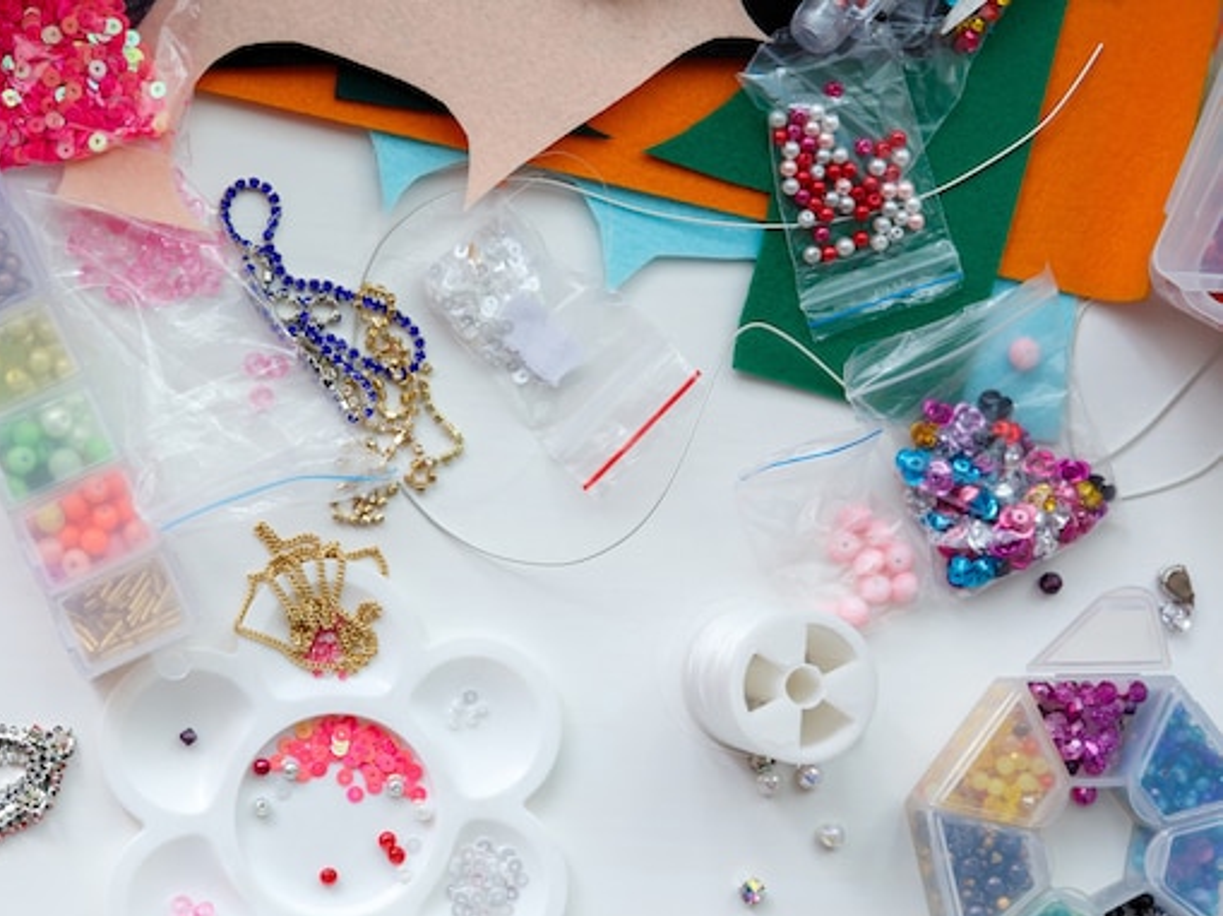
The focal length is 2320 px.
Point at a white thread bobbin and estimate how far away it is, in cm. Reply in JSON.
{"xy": [779, 683], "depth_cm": 63.4}
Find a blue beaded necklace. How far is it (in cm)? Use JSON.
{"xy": [318, 313], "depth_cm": 65.5}
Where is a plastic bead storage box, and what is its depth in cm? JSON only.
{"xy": [3, 349], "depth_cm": 62.4}
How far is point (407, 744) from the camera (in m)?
0.65
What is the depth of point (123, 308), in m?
0.65
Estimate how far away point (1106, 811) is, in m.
0.68
